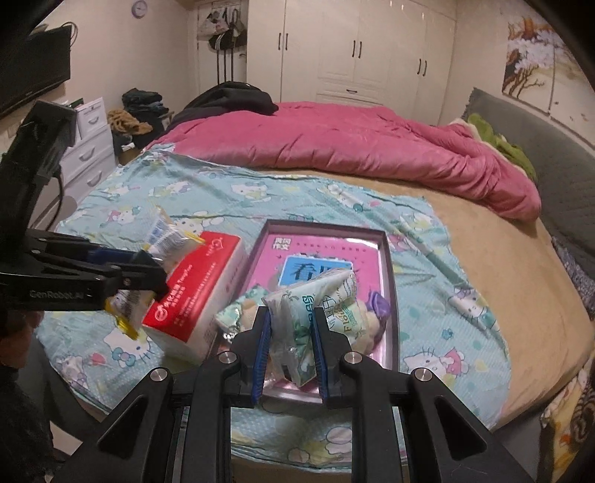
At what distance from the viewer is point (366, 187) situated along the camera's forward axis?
0.602 meters

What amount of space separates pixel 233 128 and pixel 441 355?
0.870 m

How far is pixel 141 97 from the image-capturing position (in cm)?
134.0

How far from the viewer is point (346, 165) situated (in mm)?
619

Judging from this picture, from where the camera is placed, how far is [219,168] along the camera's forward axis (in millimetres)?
611

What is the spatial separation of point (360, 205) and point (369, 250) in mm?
160

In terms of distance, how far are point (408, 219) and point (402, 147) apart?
0.986 ft

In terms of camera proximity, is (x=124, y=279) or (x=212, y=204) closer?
(x=124, y=279)

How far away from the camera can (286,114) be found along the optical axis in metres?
1.080

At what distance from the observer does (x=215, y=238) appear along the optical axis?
326 mm

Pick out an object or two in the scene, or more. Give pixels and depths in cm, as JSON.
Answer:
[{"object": "pink quilt", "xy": [353, 149], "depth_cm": 61.9}, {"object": "pink tray", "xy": [389, 260], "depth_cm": 35.2}, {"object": "red tissue box", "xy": [197, 290], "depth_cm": 25.6}, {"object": "green-patterned tissue pack", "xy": [316, 297], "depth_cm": 12.6}]

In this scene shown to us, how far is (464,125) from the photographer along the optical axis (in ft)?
3.544

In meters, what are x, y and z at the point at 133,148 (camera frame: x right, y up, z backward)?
(-1.180, 0.789, -1.261)

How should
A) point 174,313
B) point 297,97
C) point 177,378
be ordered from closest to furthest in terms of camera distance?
point 177,378 → point 174,313 → point 297,97

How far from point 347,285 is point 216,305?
0.188m

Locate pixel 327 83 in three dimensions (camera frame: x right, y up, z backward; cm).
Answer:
(38.0, 190.6, -201.0)

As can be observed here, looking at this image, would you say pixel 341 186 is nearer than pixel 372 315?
No

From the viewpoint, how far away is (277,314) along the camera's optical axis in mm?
119
